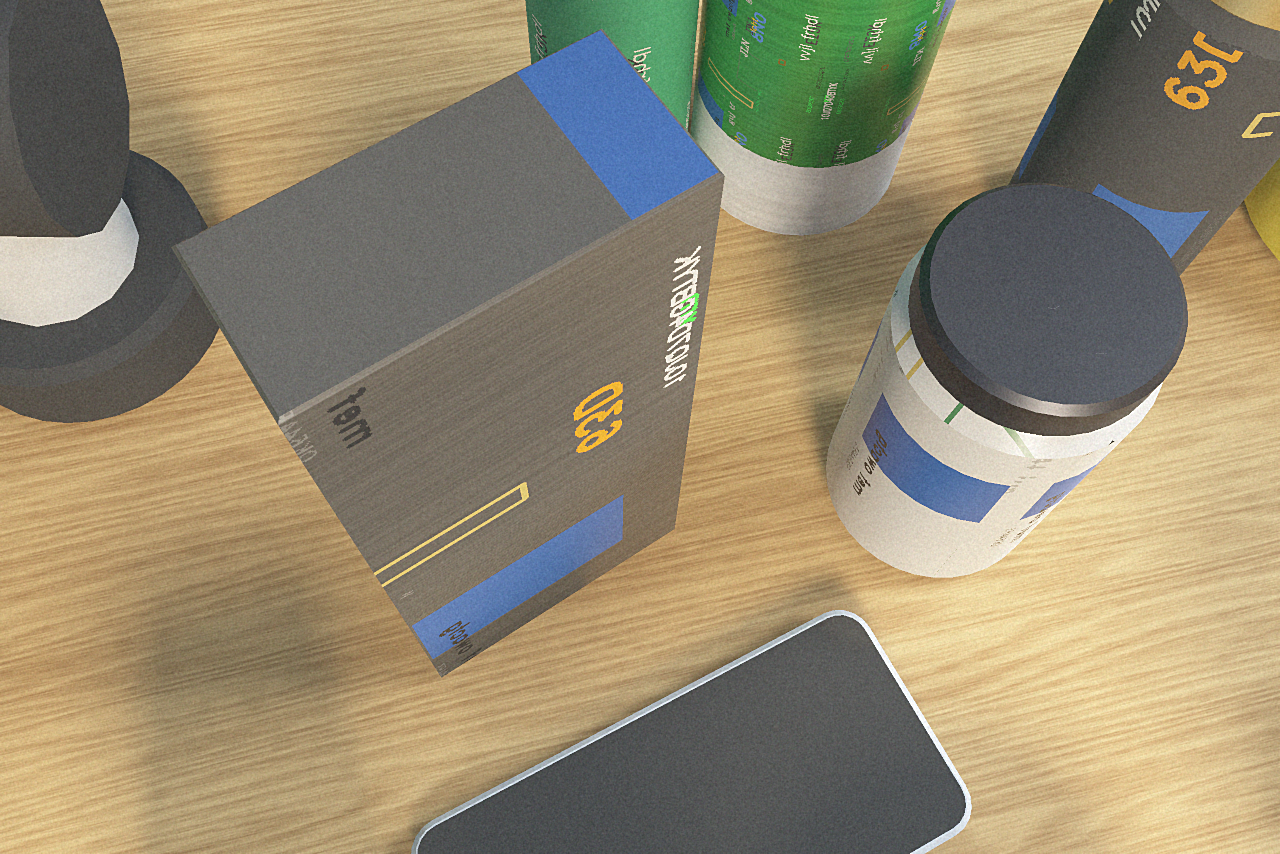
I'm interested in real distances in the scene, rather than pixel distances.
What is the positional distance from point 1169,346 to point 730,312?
6.64 inches

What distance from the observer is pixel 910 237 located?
423mm

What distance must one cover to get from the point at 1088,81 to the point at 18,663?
35.9 centimetres

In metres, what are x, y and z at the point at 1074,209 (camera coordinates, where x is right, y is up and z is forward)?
(0.103, 0.051, 0.281)

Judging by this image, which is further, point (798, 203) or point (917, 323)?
point (798, 203)

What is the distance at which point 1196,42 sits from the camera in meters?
0.300

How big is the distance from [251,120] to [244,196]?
1.32 inches

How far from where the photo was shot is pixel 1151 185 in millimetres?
346

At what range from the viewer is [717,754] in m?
0.342

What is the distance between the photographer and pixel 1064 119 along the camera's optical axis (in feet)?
1.183

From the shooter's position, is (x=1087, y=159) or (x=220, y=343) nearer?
(x=1087, y=159)

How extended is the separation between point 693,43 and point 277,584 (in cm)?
21.2

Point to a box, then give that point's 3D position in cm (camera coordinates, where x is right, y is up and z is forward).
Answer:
(485, 337), at (-2.6, 1.5, 20.0)

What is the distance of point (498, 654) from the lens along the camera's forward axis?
1.182 ft

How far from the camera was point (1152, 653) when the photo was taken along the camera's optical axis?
0.364 m

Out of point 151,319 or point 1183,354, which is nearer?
point 151,319

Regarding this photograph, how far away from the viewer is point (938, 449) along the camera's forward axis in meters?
0.292

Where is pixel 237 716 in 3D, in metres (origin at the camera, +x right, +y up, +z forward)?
(-0.119, -0.086, 0.351)
